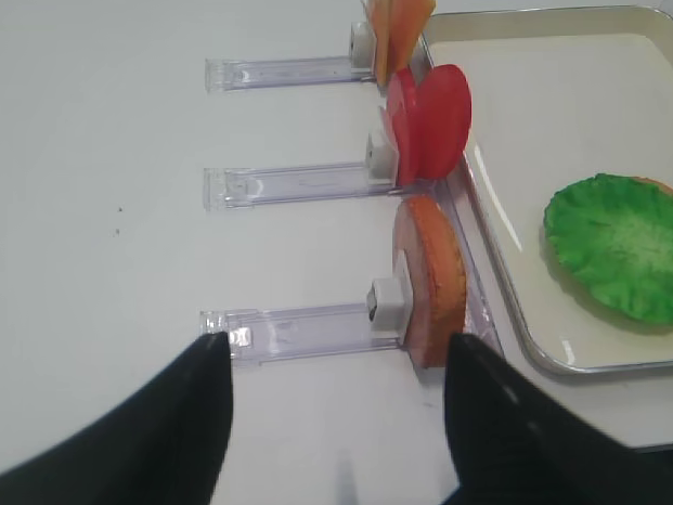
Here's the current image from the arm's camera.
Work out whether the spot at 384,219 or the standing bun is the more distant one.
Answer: the spot at 384,219
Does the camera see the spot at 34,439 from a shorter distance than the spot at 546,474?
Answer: no
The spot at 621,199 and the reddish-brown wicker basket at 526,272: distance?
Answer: No reddish-brown wicker basket in view, so I can't say.
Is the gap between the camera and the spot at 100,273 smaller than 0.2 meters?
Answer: no
